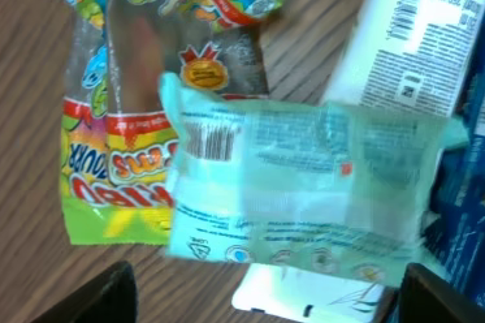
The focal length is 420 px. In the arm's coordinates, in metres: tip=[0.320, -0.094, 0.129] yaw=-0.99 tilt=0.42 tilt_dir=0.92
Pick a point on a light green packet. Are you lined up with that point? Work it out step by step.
Light green packet: at (302, 179)
Spot straight below the gripper: (293, 211)
Gap right in the picture ≈ 0.004 m
Gap up in the picture ≈ 0.013 m
Picture right, in the arm's axes = (cos(yaw), sin(yaw)) = (cos(-0.99), sin(-0.99)) = (0.549, -0.836)
Picture up, in the arm's axes = (-sin(yaw), cos(yaw)) = (0.836, 0.549)
Move = gap right × picture right + gap up × picture up = 0.004 × (0.549, -0.836) + 0.013 × (0.836, 0.549) = (0.013, 0.004) m
Goal = tip + move = (0.320, -0.094) + (0.013, 0.004) = (0.333, -0.090) m
Length of the move = √(0.013² + 0.004²) = 0.014 m
Lined up (within 0.02 m)? 0.014 < 0.02, so yes
